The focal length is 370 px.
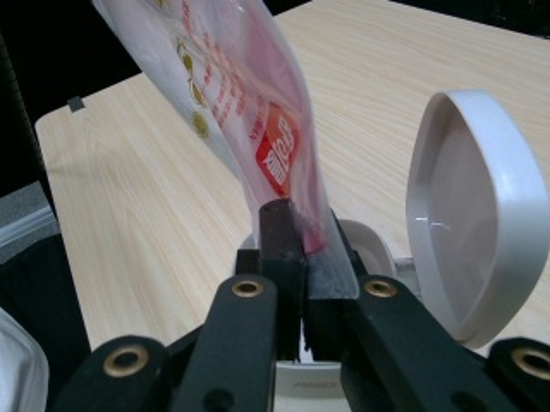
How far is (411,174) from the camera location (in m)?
0.161

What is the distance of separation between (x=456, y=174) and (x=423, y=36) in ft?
1.548

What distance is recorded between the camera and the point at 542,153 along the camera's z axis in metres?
0.340

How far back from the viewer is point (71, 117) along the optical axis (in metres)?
0.536

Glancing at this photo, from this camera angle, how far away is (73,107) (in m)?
0.553

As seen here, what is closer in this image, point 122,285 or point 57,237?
point 122,285

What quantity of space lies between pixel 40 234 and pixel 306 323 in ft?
4.646

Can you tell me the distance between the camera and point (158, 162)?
0.425 m

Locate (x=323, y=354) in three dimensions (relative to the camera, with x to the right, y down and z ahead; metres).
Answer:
(0.010, 0.031, 0.078)

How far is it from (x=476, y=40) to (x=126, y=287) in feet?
1.692

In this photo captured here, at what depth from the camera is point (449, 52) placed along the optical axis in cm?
48.5

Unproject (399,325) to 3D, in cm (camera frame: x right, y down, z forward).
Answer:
(2.1, 2.0, 6.4)

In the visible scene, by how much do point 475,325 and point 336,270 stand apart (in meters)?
0.057

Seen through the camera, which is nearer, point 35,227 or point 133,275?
point 133,275

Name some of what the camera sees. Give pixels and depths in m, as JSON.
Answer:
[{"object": "bag", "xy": [232, 86], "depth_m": 0.113}]

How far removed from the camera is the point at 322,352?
0.078 m

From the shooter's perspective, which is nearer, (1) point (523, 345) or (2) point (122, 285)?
(1) point (523, 345)

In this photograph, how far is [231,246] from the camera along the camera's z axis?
322 millimetres
